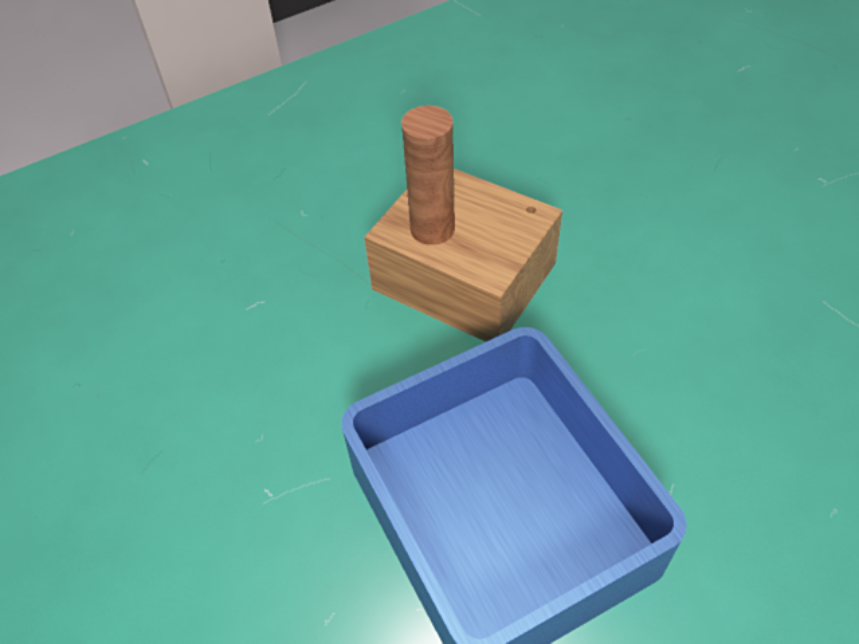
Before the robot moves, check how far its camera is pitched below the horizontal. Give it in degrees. 53
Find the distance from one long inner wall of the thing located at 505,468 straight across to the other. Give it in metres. 0.085
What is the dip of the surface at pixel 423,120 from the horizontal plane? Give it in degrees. 0
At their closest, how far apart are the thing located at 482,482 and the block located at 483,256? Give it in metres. 0.017
